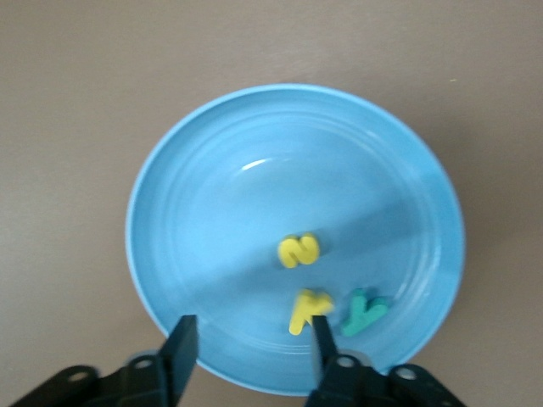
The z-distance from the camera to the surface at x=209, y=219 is 21.1cm.
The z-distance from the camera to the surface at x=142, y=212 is 20.1cm.
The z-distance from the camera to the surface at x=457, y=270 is 18.3cm.
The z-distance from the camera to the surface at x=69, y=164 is 22.1cm.
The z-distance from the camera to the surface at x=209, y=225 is 21.2cm.
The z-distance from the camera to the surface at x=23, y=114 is 21.6cm.
